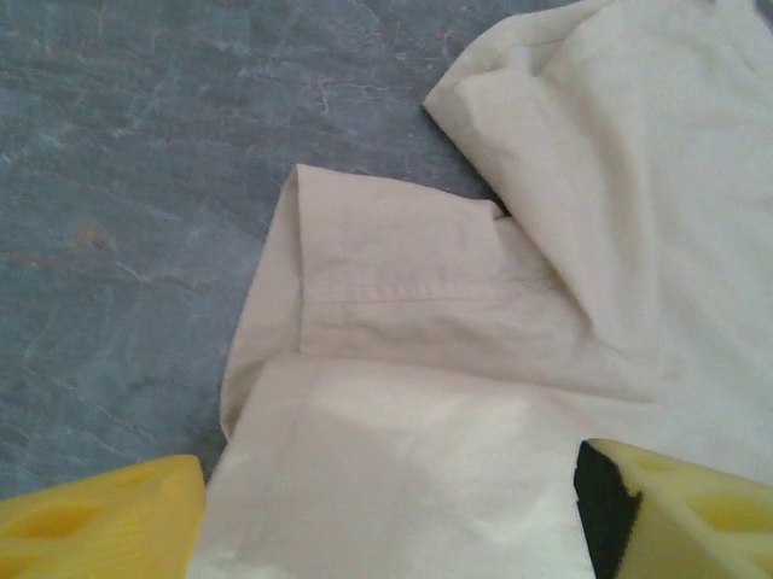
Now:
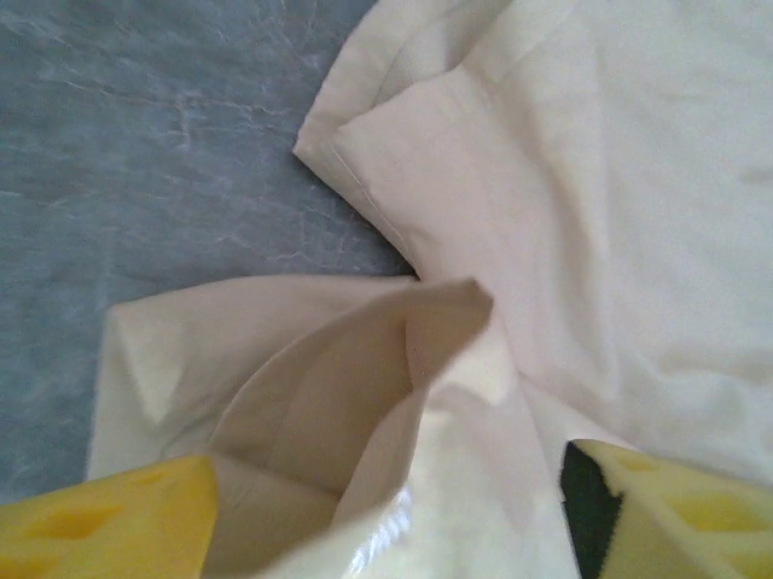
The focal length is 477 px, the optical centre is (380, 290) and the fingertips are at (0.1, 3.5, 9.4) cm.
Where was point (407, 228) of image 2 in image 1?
[497, 151]
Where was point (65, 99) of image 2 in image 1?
[253, 87]
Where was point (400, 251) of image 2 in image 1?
[478, 172]
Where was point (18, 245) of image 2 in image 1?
[229, 175]
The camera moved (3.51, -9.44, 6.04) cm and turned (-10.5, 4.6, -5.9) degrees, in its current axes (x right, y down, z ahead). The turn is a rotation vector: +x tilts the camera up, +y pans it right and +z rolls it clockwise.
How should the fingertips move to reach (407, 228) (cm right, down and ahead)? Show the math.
In image 1: (497, 151)
Lens distortion: small
Without the rotation = (497, 151) rotated by (10.5, -4.6, 5.9) degrees = (483, 65)
Shift in y = 65 - 228 = -163 px
Pixels from centre = 65 - 290 = -225 px
Depth = (focal length * move down - pixels from centre * move ahead) / shift = (477 * (-9.44) - (-225) * 6.04) / (-163) = (-4502.88 - (-1359)) / (-163) = -3143.88 / (-163) = 19.3 cm
Right of the camera = (x - centre x) * depth / focal length = (407 - 380) * 19.3 / 477 = 1.1 cm
Down from the camera = (y - centre y) * depth / focal length = (228 - 290) * 19.3 / 477 = -2.5 cm
From the fingertips = (right, down, depth) - fingertips = (1.1, -2.5, 19.3) - (0.1, 3.5, 9.4) = (1.0, -6.0, 9.9) cm
If I closed now, would that point be between the fingertips? no
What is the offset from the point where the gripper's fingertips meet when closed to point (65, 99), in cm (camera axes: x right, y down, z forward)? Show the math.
In image 1: (253, 87)
Lens distortion: small
Without the rotation = (253, 87) rotated by (10.5, -4.6, 5.9) degrees = (224, -50)
Shift in x = 224 - 65 = 159 px
Pixels from centre = 224 - 380 = -156 px
Depth = (focal length * move right - pixels from centre * move ahead) / shift = (477 * 3.51 - (-156) * 6.04) / 159 = (1674.27 - (-942.24)) / 159 = 2616.51 / 159 = 16.5 cm
Right of the camera: about -11.1 cm
Down from the camera: about -6.7 cm
From the fingertips = (right, down, depth) - fingertips = (-11.1, -6.7, 16.5) - (0.1, 3.5, 9.4) = (-11.2, -10.2, 7.1) cm
If I closed now, would that point be between the fingertips? no
